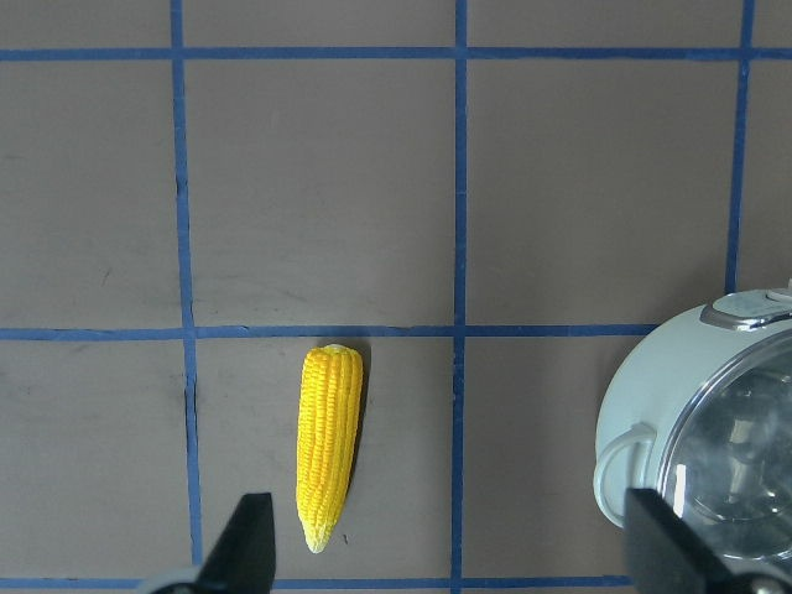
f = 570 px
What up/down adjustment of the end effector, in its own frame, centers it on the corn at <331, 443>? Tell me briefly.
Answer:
You'd move 9.6 cm down.
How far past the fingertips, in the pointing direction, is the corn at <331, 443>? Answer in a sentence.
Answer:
Depth-wise, along the approach, the corn at <331, 443> lies in front of the fingers by 30.8 cm.
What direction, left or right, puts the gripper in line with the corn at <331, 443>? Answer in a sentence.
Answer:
In this image, the corn at <331, 443> sits on the gripper's left.
